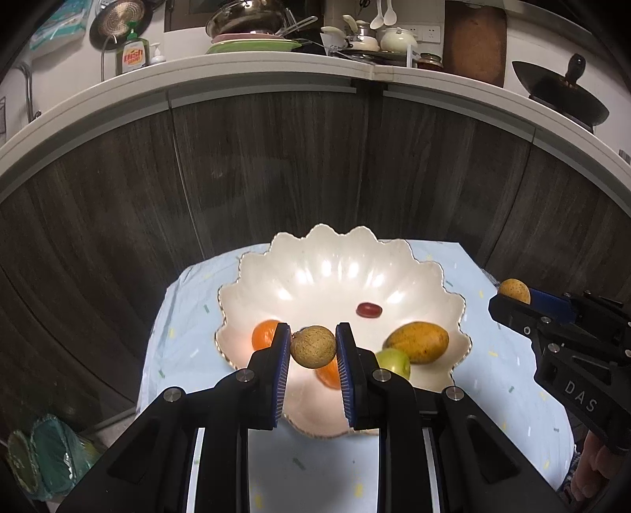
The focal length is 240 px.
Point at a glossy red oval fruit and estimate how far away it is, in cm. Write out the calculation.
Pixel: (371, 310)
Edge pixels: (356, 308), (381, 312)
Apparent size = sqrt((381 - 356)^2 + (312 - 308)^2) = 25 px
Real size: about 3.3 cm
Depth = focal length * real size / apparent size = 240 * 3.3 / 25 = 31.7 cm
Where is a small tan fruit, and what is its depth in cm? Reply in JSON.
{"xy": [314, 342], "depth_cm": 10.5}
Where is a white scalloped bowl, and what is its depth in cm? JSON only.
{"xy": [314, 278], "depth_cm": 34.1}
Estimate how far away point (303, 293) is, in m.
0.33
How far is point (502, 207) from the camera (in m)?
0.34
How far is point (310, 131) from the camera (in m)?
0.43
